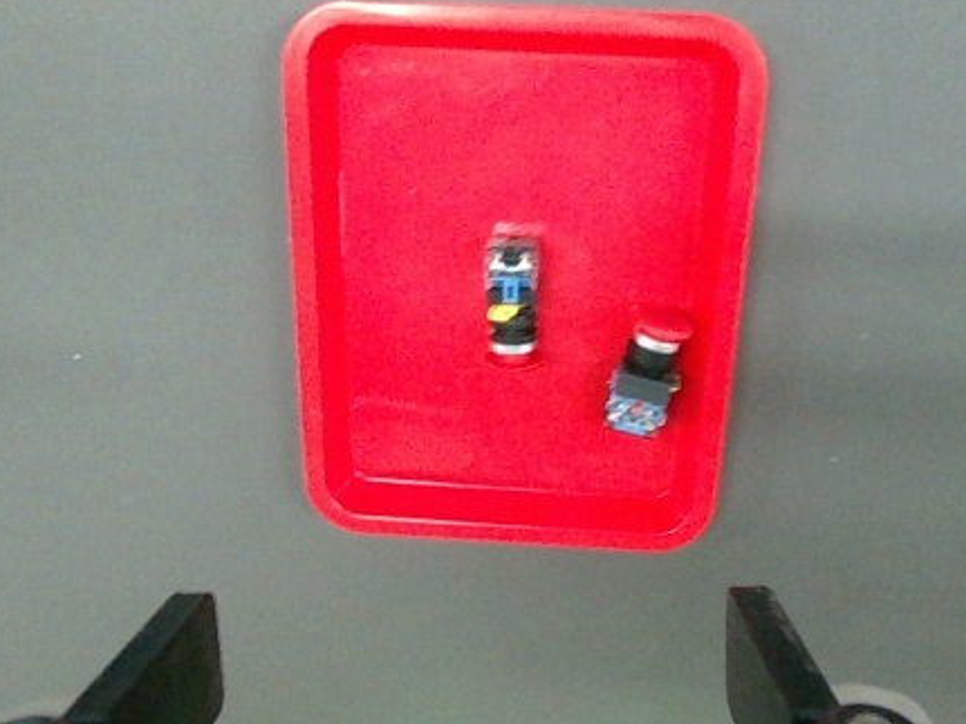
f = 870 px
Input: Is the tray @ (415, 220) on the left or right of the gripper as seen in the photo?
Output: left
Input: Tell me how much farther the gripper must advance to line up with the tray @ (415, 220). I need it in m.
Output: ~0.376 m
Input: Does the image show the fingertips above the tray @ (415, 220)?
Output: no
